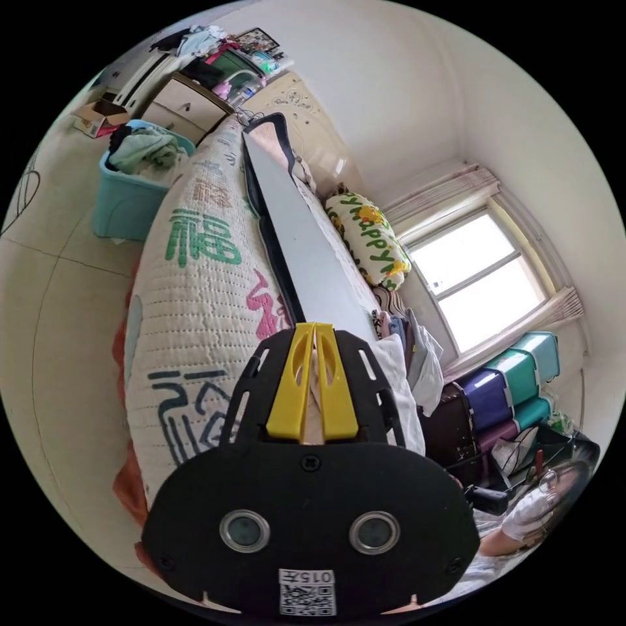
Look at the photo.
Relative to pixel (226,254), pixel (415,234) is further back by 185.3 centimetres.
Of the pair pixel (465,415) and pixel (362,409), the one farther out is pixel (465,415).
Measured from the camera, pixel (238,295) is 19.0 centimetres away.
